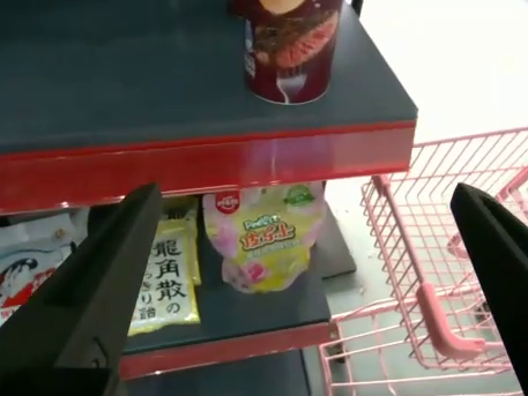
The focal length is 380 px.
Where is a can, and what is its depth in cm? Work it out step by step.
Location: (291, 27)
Endpoints: (245, 52), (333, 52)
Size in the image = 333 − 245 = 88 px
Physical size ≈ 5.9 cm
Depth = focal length × physical size ÷ size in the image = 380 × 5.9 ÷ 88 = 25.5 cm
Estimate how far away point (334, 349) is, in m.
0.968
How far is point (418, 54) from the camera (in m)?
2.209
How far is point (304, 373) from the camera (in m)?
0.921
